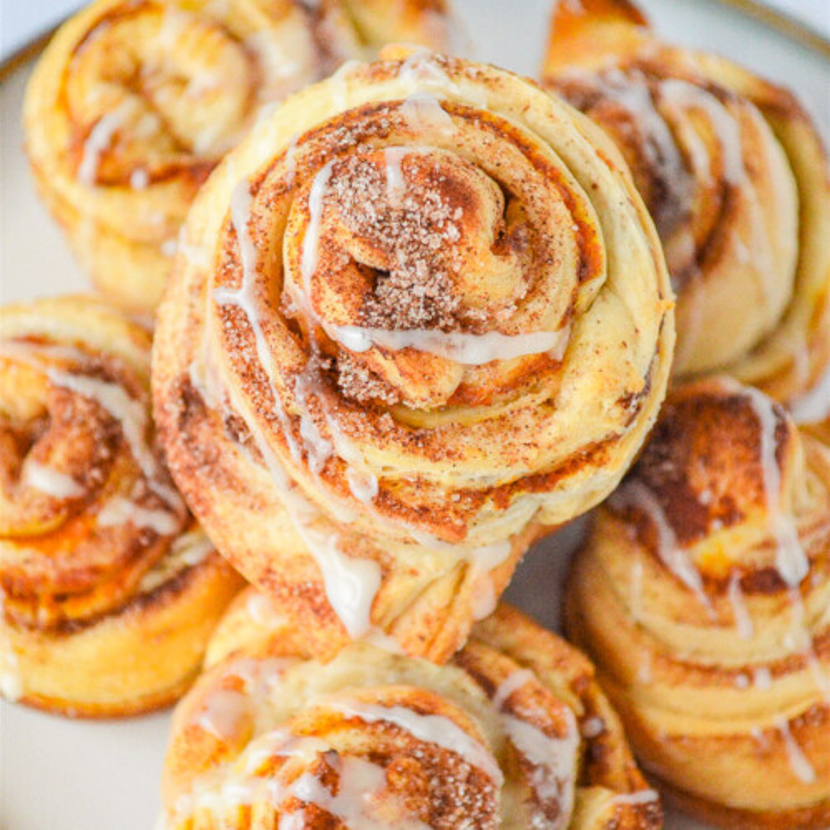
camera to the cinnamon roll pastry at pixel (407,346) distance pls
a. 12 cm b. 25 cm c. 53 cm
b
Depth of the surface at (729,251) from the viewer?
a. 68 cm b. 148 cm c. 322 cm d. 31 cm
d
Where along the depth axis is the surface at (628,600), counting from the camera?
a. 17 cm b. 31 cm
b
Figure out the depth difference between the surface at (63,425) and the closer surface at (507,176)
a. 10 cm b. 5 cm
b
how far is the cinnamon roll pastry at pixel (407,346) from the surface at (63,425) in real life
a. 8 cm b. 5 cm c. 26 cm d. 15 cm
a
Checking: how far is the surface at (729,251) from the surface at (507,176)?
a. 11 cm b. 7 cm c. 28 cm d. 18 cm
b
